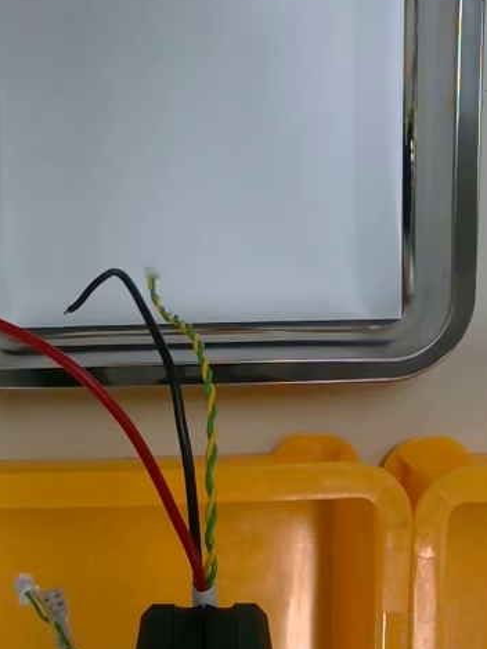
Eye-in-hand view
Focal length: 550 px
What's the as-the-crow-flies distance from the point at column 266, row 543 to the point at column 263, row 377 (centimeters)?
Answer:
10.4
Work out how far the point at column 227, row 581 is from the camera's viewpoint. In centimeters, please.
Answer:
29.6
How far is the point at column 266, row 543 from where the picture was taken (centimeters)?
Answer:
29.6
